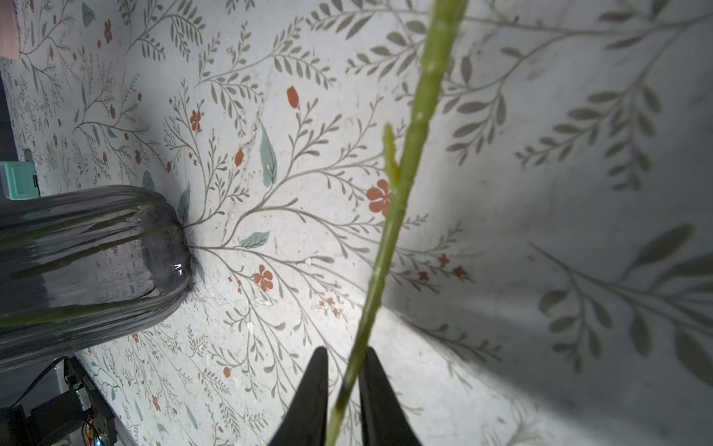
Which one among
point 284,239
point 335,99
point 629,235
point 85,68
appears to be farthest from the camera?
point 85,68

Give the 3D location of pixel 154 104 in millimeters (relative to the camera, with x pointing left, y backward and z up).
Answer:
(145, -190, 81)

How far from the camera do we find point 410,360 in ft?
0.351

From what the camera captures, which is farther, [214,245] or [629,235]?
[214,245]

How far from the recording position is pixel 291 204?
5.14 inches

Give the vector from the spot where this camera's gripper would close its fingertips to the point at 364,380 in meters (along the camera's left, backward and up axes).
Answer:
(-0.005, 0.017, 0.004)

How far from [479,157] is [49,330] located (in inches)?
8.92

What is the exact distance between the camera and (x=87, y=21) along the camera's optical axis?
232 mm

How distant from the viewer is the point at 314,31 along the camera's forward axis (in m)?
0.109

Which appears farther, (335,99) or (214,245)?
(214,245)

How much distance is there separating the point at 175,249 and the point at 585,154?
0.716 ft

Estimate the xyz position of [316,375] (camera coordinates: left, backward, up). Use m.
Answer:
(0.009, -0.077, -0.045)

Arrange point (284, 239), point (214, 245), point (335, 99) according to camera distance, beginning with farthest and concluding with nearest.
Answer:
point (214, 245) > point (284, 239) > point (335, 99)

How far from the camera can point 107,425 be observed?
39.5cm

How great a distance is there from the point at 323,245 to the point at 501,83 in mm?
91

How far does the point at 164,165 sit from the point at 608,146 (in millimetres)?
248

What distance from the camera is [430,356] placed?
10.2cm

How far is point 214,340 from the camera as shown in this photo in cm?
19.3

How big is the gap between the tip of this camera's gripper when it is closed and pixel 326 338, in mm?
38

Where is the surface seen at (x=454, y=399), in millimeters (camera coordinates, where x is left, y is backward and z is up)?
(-43, -99, -67)

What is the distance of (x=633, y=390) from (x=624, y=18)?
9.3 centimetres

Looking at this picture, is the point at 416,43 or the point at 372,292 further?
the point at 372,292

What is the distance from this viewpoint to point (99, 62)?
0.231 m

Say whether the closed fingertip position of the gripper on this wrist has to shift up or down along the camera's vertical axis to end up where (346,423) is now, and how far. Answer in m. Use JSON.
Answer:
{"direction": "down", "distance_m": 0.051}

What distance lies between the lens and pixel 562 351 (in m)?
0.079

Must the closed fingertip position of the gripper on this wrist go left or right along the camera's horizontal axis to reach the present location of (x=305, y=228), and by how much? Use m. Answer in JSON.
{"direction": "left", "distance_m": 0.021}

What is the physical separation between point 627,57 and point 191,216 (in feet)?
0.732
